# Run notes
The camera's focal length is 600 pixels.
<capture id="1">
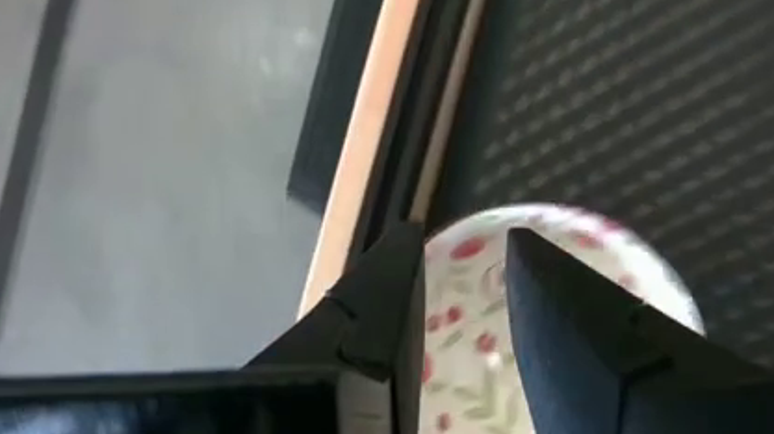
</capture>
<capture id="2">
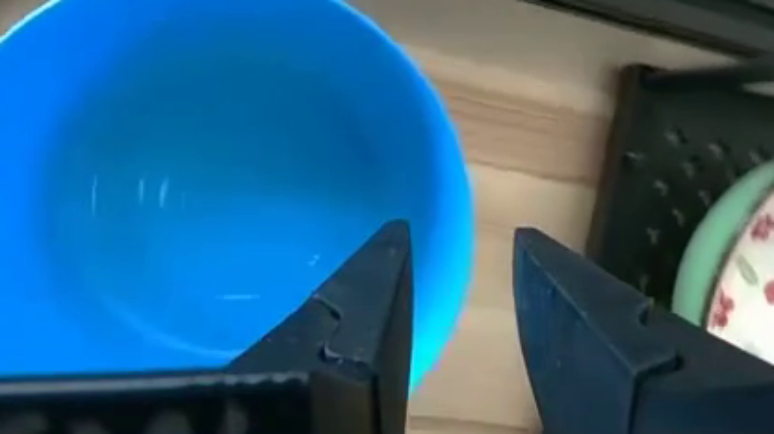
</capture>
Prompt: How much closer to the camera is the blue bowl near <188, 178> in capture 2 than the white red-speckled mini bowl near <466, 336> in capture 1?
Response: 8 cm

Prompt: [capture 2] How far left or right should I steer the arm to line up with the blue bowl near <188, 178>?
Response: 7 cm left

